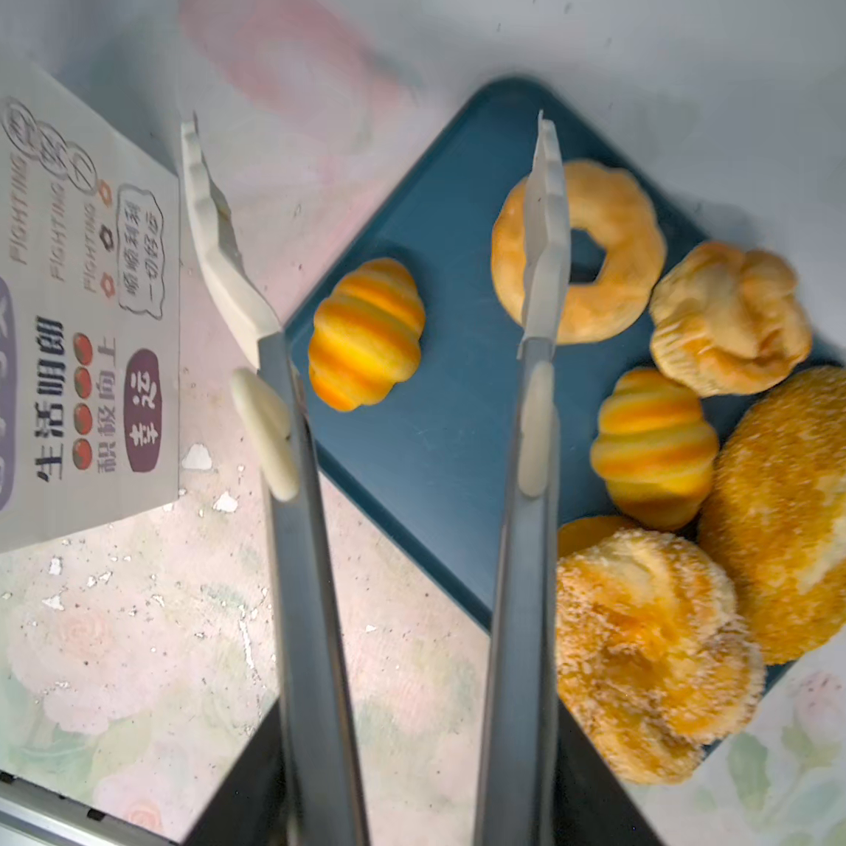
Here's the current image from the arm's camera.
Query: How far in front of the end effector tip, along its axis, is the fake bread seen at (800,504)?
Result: Approx. 15.9cm.
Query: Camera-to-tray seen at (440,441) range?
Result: I'd say 33.4cm.
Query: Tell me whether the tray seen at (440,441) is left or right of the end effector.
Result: Right for the tray seen at (440,441).
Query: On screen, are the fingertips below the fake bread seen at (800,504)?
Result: Yes.
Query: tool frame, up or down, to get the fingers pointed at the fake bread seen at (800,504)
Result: The gripper should go down.
